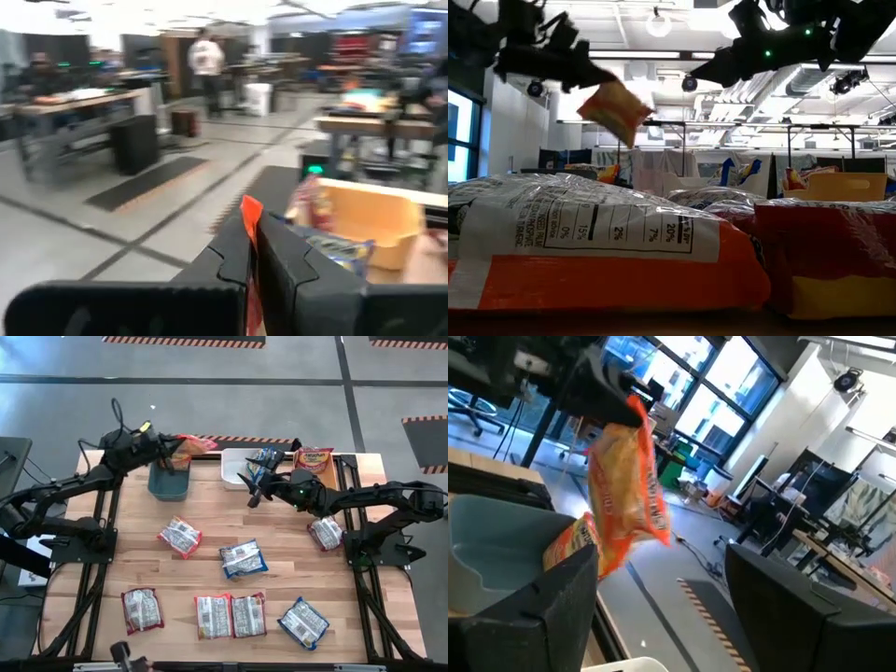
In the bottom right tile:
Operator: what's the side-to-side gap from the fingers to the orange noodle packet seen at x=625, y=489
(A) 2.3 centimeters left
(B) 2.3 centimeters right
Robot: A
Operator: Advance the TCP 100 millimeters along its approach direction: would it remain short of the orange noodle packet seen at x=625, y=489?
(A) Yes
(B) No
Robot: A
